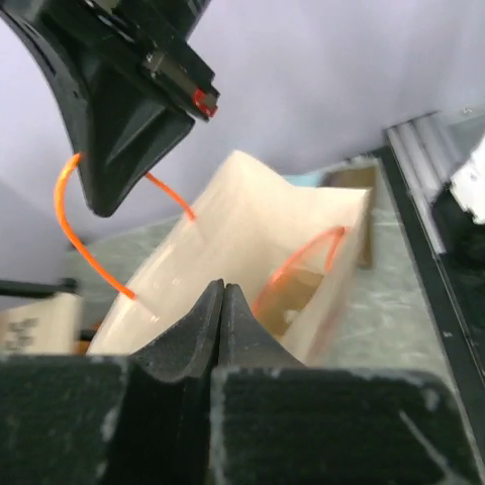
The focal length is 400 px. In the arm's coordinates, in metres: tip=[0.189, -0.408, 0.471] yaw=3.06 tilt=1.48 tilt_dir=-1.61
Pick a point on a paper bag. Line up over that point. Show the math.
Paper bag: pixel (254, 219)
Where the gripper would land: (384, 444)
Gap right in the picture ≈ -0.038 m
Gap up in the picture ≈ 0.128 m
Picture right, in the arm's axes = (cos(yaw), sin(yaw)) = (cos(3.06), sin(3.06)) = (-0.997, 0.082)
Picture up, in the arm's axes = (-sin(yaw), cos(yaw)) = (-0.082, -0.997)
Move = gap right × picture right + gap up × picture up = -0.038 × (-0.997, 0.082) + 0.128 × (-0.082, -0.997) = (0.027, -0.131) m
Target = tip + move = (0.189, -0.408) + (0.027, -0.131) = (0.216, -0.539) m
Distance to move = √(0.027² + (-0.131)²) = 0.134 m
Already lined up (within 0.02 m)? 0.134 ≥ 0.02, so no
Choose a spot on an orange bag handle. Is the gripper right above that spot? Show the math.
Orange bag handle: pixel (74, 161)
Where the gripper would land: (384, 444)
Gap right in the picture ≈ -0.084 m
Gap up in the picture ≈ 0.083 m
Picture right, in the arm's axes = (cos(yaw), sin(yaw)) = (cos(3.06), sin(3.06)) = (-0.997, 0.082)
Picture up, in the arm's axes = (-sin(yaw), cos(yaw)) = (-0.082, -0.997)
Move = gap right × picture right + gap up × picture up = -0.084 × (-0.997, 0.082) + 0.083 × (-0.082, -0.997) = (0.077, -0.090) m
Target = tip + move = (0.189, -0.408) + (0.077, -0.090) = (0.266, -0.498) m
Distance to move = √(0.077² + (-0.090)²) = 0.118 m
Lined up (within 0.02 m)? 0.118 ≥ 0.02, so no
